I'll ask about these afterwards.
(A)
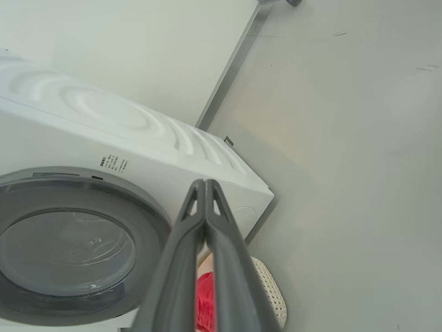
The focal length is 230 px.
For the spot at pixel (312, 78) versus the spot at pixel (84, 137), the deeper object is the spot at pixel (312, 78).
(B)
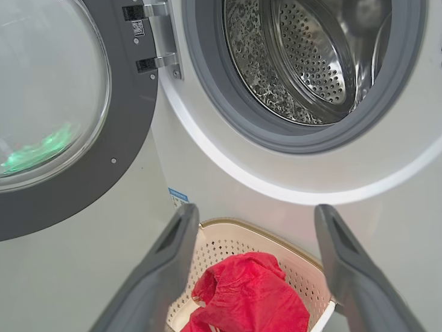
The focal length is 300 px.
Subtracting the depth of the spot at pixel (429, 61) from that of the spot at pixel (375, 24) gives 0.40 metres.
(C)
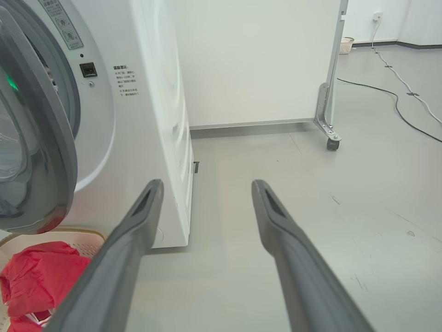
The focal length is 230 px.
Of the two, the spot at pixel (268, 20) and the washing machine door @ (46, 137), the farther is the spot at pixel (268, 20).
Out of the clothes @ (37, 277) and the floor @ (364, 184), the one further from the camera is the floor.
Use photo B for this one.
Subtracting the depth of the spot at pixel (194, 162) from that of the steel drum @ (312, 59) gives 0.21 metres.
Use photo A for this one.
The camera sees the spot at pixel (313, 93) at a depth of 0.70 metres.
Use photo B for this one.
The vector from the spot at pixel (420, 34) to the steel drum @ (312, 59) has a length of 0.52 metres.
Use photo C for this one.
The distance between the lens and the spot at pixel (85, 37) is 0.32 metres.
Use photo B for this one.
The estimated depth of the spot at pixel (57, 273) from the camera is 0.71 metres.
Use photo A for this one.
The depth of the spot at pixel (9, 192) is 0.34 metres.
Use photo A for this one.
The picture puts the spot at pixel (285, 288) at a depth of 0.53 metres.
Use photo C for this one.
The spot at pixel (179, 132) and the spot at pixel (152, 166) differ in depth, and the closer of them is the spot at pixel (152, 166).
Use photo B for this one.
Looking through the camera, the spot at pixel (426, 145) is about 0.32 metres away.
